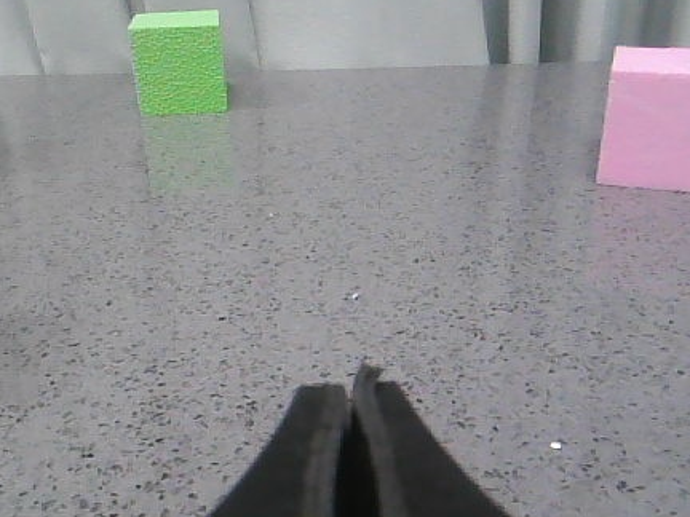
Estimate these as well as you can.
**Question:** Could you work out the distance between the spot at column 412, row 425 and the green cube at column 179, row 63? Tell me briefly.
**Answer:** Estimated: 47.7 centimeters.

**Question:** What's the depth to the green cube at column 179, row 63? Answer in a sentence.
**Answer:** The camera is 53.7 centimeters from the green cube at column 179, row 63.

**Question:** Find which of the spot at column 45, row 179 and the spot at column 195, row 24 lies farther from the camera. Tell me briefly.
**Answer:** Farther: the spot at column 195, row 24

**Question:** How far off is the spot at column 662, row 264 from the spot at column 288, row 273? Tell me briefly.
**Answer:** About 15.7 centimeters.

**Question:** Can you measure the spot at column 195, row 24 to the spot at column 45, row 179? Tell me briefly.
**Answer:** Looks like 15.7 centimeters.

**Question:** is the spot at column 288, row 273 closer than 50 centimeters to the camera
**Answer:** Yes

